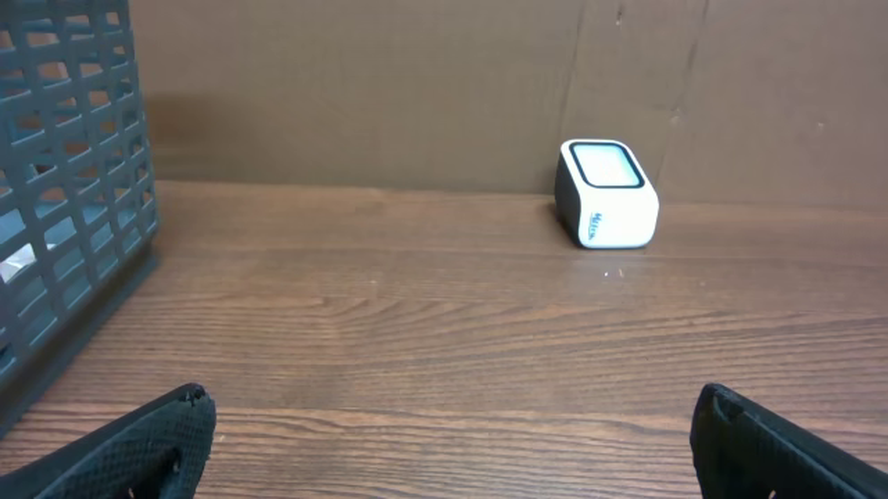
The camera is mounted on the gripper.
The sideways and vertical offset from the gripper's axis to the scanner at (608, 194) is 0.175 m right and 0.086 m down.
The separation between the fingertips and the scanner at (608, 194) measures 0.439 m.
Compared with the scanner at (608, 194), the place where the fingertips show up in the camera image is lower.
